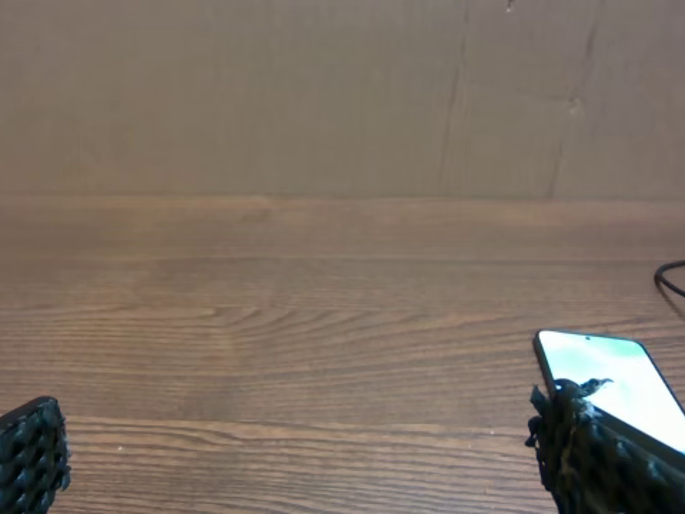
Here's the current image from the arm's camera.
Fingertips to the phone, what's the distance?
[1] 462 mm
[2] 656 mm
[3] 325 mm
3

